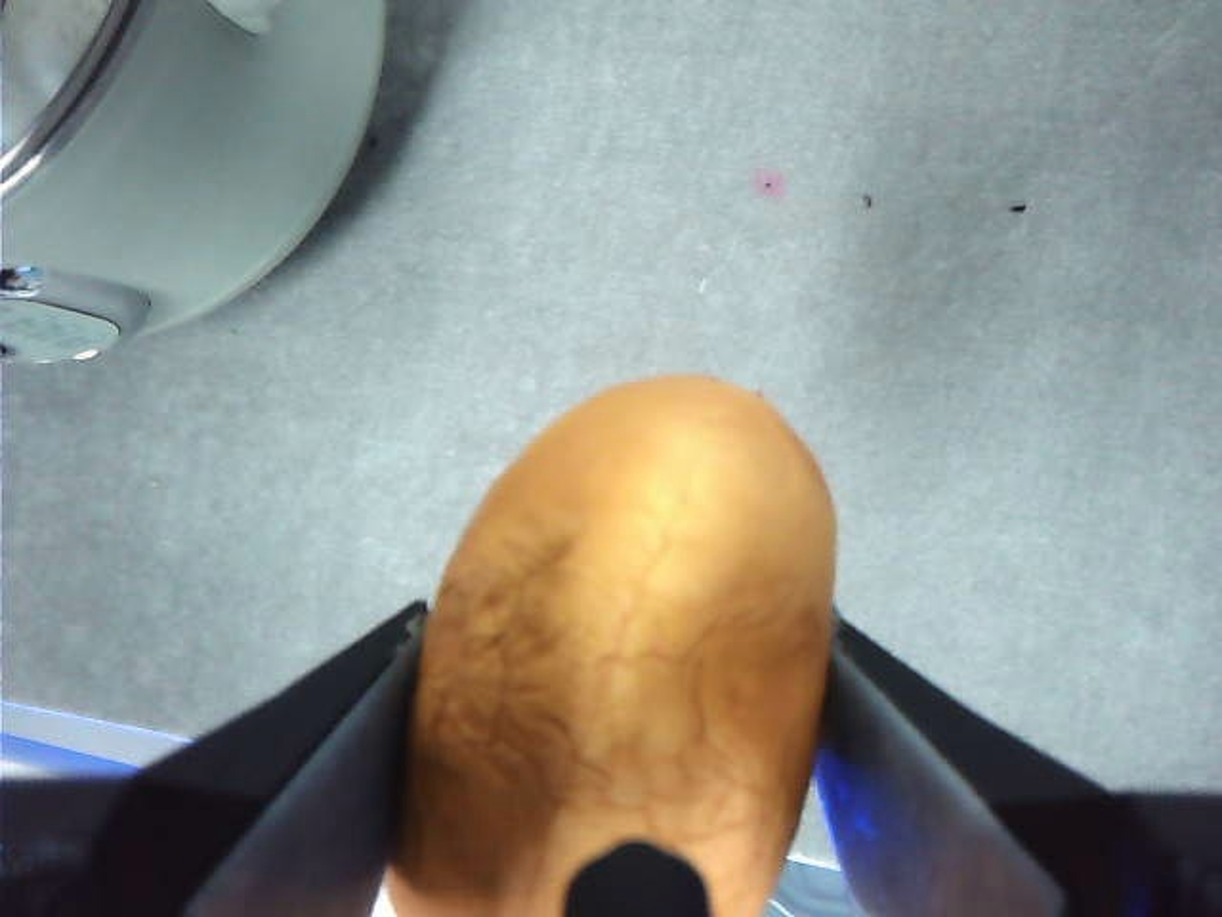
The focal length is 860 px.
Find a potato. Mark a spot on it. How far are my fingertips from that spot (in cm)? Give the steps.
Where the fingertips would meet: pixel (625, 622), depth ≈ 13.4 cm
Potato: pixel (621, 652), depth ≈ 8.9 cm
Forward = object depth − fingertip depth = 8.9 − 13.4 = -4.5 cm
Right of the fingertips ≈ 0.0 cm
Down from the fingertips ≈ -0.5 cm
Straight-line distance = √(forward² + right² + down²) = √((-4.5)² + 0.0² + (-0.5)²) = 4.5 cm
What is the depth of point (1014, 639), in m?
0.319
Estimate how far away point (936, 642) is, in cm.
32.3
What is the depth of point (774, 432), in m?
0.109
